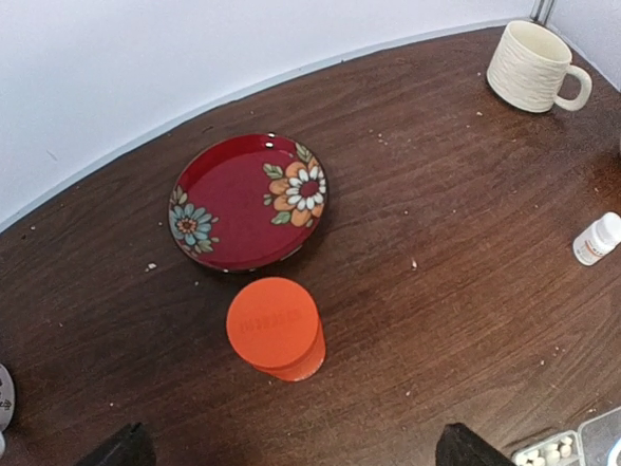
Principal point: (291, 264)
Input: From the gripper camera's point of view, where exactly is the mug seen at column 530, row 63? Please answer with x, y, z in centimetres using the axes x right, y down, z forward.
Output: (27.4, -23.1, 30.2)
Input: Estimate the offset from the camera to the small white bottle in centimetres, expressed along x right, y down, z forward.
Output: (28.8, -2.4, 24.5)
